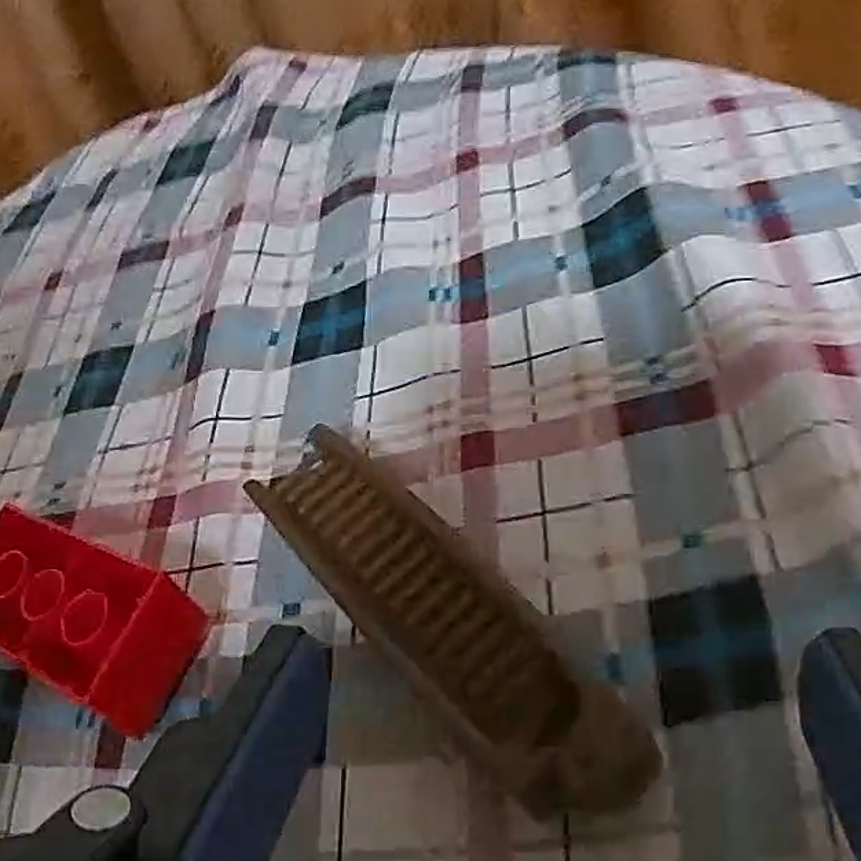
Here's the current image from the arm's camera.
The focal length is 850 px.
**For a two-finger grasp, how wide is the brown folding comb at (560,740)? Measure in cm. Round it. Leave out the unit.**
2

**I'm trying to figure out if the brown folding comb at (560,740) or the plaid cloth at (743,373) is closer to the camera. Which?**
brown folding comb

